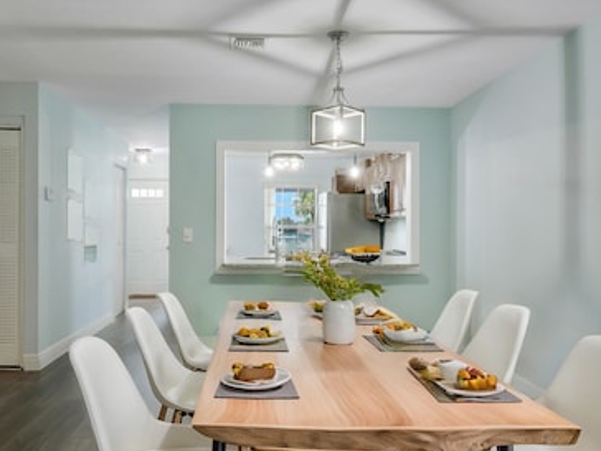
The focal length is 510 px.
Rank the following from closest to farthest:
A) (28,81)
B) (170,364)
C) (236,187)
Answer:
(170,364), (28,81), (236,187)

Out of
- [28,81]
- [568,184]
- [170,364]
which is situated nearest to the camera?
[170,364]

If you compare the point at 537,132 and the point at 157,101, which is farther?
the point at 157,101

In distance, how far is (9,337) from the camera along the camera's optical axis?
13.9ft

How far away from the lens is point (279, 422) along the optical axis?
133cm

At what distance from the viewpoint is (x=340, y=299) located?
91.7 inches

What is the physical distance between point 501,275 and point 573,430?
117 inches

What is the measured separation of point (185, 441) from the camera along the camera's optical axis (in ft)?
5.96

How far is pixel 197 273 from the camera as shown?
15.7 ft

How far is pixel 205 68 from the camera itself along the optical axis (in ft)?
12.5

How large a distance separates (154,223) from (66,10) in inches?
236

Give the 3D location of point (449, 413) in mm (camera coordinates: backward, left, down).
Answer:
(-1434, -408, 520)

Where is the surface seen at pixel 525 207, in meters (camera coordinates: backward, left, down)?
(-3.83, -1.62, -0.13)

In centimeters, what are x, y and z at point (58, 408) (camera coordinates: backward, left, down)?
(-336, 167, 126)

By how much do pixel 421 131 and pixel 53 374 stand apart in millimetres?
4045

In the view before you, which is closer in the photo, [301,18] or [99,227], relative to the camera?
[301,18]

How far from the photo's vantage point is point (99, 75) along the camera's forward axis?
3.97 metres

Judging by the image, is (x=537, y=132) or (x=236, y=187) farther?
(x=236, y=187)

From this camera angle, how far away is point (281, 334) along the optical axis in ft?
7.94

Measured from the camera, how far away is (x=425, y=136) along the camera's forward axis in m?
5.12

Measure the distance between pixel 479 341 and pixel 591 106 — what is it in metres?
1.60

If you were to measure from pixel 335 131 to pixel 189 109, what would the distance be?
2248 millimetres

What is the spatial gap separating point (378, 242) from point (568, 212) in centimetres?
313
